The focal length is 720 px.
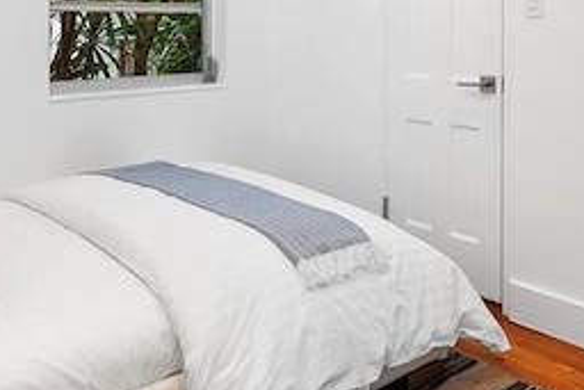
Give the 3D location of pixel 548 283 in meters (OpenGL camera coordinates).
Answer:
(1.01, -0.35, -2.82)

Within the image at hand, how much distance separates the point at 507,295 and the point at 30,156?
2.21 meters

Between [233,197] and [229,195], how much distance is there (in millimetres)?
37

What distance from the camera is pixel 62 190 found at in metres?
2.66

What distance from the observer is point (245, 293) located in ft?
5.87

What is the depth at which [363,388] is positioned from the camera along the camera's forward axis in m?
1.91

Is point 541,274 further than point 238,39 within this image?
No

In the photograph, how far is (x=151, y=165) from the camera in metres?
3.10

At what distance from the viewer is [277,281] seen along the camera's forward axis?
72.9 inches

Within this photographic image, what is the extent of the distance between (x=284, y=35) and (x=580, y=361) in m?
2.34

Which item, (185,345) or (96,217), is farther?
(96,217)

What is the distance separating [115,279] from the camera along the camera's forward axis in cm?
191

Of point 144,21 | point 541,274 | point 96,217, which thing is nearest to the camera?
point 96,217

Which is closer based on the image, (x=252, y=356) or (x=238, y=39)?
(x=252, y=356)

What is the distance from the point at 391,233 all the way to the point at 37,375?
3.62 feet

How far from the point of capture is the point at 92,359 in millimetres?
1607

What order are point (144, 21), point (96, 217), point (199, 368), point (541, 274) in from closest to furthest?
point (199, 368), point (96, 217), point (541, 274), point (144, 21)

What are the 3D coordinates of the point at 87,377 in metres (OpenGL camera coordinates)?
(-0.44, -0.39, -1.59)

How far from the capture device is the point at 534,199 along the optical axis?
2.83 metres

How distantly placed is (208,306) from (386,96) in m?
1.98

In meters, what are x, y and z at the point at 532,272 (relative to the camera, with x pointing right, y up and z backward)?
(0.96, -0.31, -2.87)

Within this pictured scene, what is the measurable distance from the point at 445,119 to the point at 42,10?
6.26 feet

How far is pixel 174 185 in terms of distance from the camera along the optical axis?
261 cm
